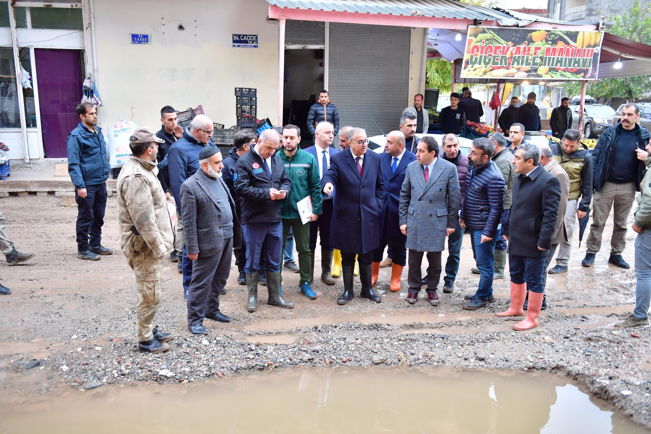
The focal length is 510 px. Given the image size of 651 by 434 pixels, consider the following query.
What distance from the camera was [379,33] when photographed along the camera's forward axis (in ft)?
42.3

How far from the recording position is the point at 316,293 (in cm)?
602

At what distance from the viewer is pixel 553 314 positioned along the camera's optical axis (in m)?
5.55

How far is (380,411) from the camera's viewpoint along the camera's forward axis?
3984 millimetres

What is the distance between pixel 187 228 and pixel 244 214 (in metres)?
0.90

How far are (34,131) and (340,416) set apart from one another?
33.6 ft

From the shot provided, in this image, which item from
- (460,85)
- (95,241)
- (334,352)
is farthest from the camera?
(460,85)

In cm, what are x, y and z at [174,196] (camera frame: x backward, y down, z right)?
(-599, -25, -178)

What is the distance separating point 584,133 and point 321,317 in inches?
910

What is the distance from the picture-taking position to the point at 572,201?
675 cm

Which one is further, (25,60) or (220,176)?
(25,60)

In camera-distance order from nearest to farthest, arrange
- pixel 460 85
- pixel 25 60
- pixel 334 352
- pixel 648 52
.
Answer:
pixel 334 352, pixel 25 60, pixel 648 52, pixel 460 85

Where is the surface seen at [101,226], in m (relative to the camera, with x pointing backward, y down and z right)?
(-7.59, 0.14, -3.34)

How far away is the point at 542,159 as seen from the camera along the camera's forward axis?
222 inches

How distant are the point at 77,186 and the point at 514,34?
29.6ft

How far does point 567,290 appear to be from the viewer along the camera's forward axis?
6.30 meters

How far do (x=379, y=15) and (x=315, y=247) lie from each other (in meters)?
5.75

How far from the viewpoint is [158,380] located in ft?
13.6

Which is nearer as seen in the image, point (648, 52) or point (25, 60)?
point (25, 60)

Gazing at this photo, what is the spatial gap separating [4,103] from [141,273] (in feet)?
30.1

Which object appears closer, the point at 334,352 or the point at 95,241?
the point at 334,352

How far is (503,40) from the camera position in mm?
10711

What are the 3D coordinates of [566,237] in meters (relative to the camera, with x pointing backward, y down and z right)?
(-5.78, 0.23, 2.74)
